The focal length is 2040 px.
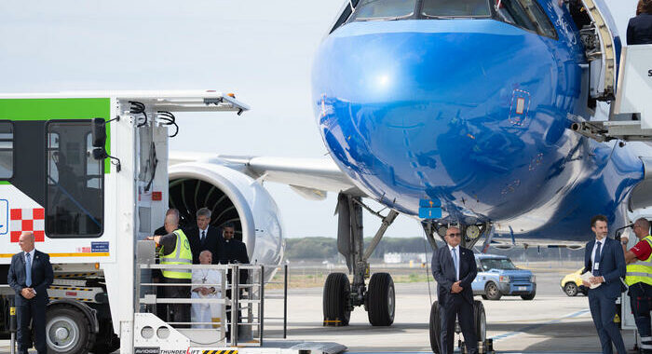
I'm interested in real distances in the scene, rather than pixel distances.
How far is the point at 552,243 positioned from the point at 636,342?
8.59 m

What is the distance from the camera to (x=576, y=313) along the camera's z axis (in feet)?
139

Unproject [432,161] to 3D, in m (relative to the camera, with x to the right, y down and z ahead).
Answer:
(0.93, -0.13, 17.77)

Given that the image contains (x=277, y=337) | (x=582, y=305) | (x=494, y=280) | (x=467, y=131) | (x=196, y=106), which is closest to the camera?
(x=467, y=131)

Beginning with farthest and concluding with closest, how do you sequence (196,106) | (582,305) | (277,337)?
(582,305) → (277,337) → (196,106)

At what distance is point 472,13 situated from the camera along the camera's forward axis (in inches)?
721

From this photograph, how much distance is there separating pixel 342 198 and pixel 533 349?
904cm

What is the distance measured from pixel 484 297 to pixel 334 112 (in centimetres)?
4538

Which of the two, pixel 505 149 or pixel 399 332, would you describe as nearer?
pixel 505 149

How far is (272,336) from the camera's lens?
91.0ft

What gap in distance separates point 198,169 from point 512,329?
698 centimetres

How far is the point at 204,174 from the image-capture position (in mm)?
26844

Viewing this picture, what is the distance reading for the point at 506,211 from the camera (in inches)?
788

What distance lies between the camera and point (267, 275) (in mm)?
27547

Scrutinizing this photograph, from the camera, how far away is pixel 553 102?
1866cm

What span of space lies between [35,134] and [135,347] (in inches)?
100

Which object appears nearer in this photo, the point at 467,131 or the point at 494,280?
the point at 467,131

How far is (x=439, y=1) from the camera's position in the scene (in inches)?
727

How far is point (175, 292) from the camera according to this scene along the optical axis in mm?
19203

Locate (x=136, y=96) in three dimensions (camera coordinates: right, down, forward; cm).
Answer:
(-183, -78, 1970)

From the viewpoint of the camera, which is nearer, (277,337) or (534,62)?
(534,62)

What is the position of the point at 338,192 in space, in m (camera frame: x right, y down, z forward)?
(0.20, 0.25, 32.50)

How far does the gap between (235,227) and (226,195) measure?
70cm
